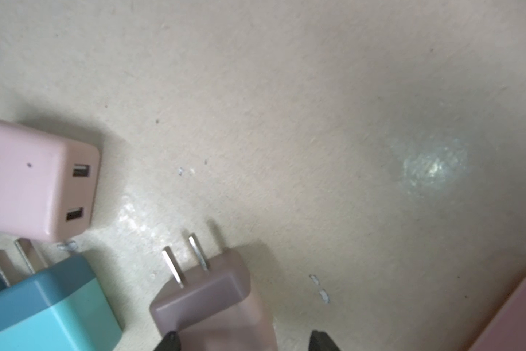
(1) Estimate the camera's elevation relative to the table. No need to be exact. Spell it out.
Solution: five inches
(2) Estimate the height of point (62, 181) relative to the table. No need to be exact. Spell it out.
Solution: one inch
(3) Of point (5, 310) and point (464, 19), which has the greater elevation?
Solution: point (5, 310)
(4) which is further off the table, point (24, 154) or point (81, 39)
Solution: point (24, 154)
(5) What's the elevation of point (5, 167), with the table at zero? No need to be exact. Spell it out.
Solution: one inch
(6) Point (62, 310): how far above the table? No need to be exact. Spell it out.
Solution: one inch
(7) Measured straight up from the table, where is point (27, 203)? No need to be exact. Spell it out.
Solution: one inch
